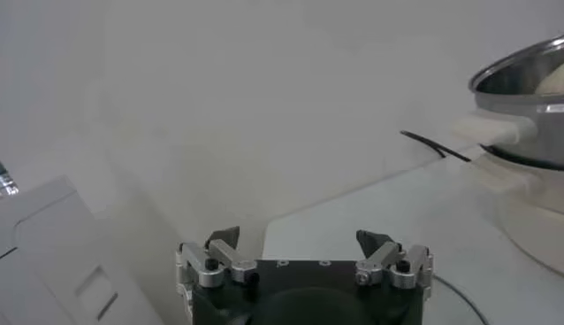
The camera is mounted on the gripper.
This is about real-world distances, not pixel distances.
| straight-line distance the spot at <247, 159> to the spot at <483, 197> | 18.9 in |
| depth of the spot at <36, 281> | 18.3 in |
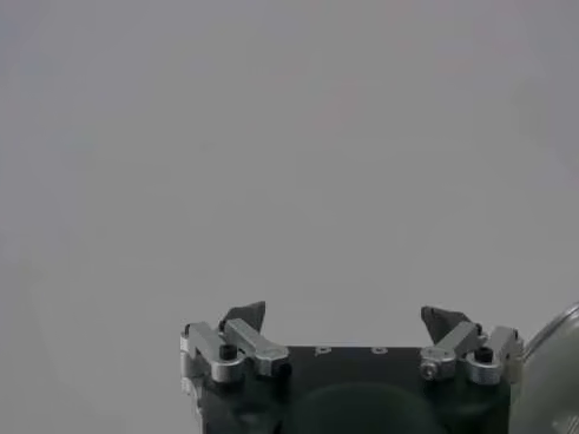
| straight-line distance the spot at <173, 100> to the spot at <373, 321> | 17.6 in |
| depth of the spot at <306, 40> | 23.5 in |
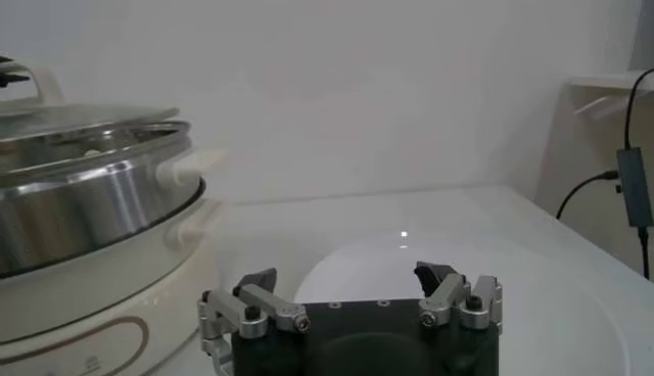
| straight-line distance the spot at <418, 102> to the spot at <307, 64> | 9.4 in |
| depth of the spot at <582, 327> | 13.2 in |
